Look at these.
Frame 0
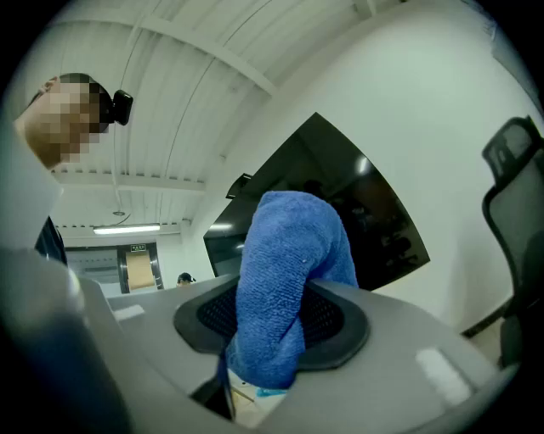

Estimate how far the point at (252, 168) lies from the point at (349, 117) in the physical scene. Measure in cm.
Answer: The 3D distance between the point at (349, 117) and the point at (252, 168) comes to 104.4cm.
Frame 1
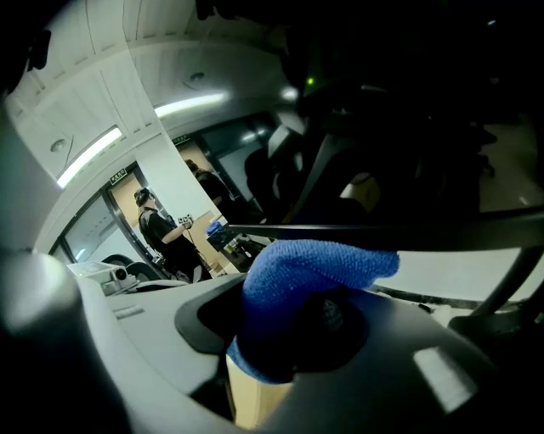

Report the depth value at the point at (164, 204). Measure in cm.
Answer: The point at (164, 204) has a depth from the camera of 182.1cm.
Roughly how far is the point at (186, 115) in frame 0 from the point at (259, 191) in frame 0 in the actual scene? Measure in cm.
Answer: Measured point to point, the point at (186, 115) in frame 0 and the point at (259, 191) in frame 0 are 140.5cm apart.
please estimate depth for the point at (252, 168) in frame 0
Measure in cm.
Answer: Looking through the camera, the point at (252, 168) in frame 0 is about 138.8cm away.
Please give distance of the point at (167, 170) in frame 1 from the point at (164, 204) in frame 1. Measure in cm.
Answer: The distance separating the point at (167, 170) in frame 1 and the point at (164, 204) in frame 1 is roughly 58.6cm.
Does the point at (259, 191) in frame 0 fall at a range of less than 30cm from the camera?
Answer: No.
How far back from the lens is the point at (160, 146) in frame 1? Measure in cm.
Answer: As far as I can tell, the point at (160, 146) in frame 1 is 166.3cm from the camera.
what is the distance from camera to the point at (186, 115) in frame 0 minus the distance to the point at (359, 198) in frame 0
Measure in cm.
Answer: Relative to the point at (359, 198) in frame 0, the point at (186, 115) in frame 0 is further back by 69.6cm.
